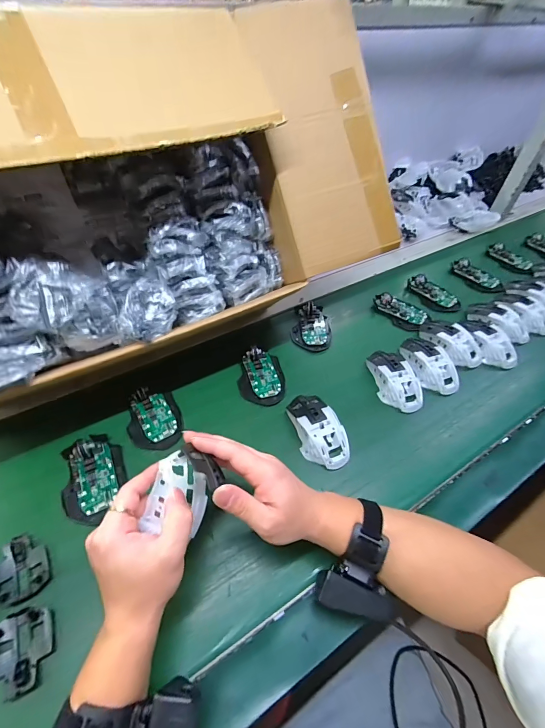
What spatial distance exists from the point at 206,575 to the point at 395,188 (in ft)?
3.205

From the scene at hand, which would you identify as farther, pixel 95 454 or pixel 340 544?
pixel 95 454

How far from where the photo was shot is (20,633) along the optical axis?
32.9 cm

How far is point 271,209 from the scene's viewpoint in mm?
500

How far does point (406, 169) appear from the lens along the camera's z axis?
2.943ft

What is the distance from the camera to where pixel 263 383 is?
52.5 centimetres

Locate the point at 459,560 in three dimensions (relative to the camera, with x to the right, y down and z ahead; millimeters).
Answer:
(181, 190, 321)

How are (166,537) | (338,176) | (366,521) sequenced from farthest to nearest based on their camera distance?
(338,176), (366,521), (166,537)

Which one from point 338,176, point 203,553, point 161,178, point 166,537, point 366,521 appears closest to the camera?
point 166,537

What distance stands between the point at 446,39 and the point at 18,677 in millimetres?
1553

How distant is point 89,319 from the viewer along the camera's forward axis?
0.393 m

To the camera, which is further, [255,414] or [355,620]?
[255,414]

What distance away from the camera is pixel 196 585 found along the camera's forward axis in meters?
0.355

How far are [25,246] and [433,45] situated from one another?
49.41 inches

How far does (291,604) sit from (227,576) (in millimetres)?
75

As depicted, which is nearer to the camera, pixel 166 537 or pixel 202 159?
pixel 166 537

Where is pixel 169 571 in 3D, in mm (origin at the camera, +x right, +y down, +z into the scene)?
(-92, 185, 295)

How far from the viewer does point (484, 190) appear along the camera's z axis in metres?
0.979

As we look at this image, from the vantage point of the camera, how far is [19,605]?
0.342 metres

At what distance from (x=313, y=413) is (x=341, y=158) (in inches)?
14.46

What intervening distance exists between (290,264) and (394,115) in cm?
110.7

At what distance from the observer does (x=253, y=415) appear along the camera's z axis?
1.619 feet

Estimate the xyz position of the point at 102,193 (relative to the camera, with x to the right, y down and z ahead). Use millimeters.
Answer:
(-237, -237, 460)
